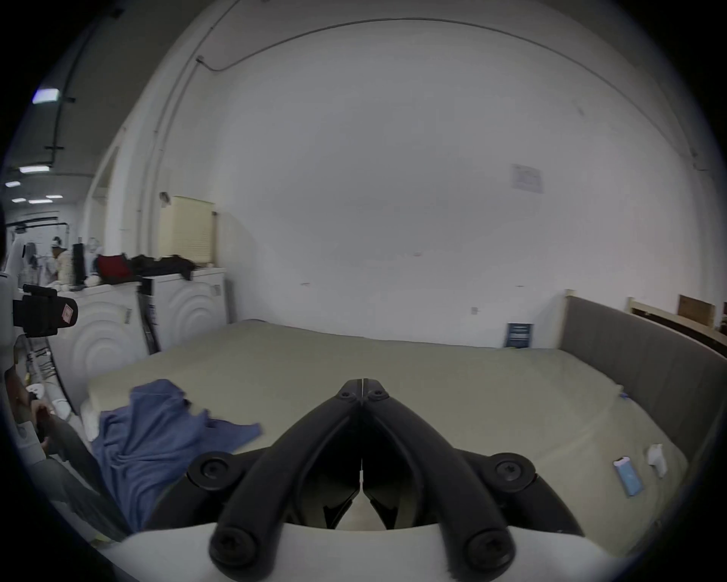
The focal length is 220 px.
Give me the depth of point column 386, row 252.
Roughly 1146 mm.
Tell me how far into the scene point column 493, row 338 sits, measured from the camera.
Roughly 1101 mm.
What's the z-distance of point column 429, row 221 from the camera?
Roughly 1081 mm.
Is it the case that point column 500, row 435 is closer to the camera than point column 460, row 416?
Yes.
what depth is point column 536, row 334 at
Roughly 1040 mm.
